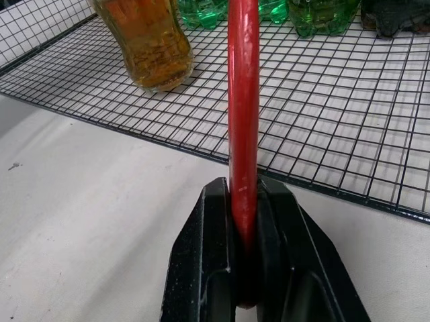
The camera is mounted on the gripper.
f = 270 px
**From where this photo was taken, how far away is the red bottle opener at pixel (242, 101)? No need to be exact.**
6 centimeters.

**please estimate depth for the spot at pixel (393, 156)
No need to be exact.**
15 centimeters.

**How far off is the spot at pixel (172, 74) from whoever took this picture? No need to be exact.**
22 centimeters.

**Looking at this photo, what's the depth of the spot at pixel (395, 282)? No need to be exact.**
11 centimeters.

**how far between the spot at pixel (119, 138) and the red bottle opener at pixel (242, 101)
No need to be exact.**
17 centimeters.

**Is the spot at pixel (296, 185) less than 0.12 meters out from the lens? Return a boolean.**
False

